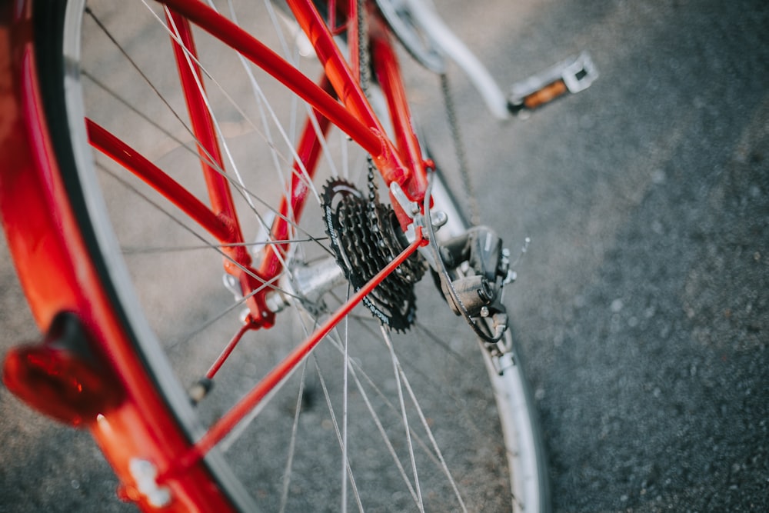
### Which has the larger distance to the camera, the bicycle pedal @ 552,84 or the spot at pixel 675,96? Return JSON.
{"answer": "spot at pixel 675,96"}

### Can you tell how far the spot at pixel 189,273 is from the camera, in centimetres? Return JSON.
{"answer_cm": 72.5}

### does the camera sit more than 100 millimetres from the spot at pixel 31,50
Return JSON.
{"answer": true}

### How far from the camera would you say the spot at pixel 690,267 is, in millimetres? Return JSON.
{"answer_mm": 641}

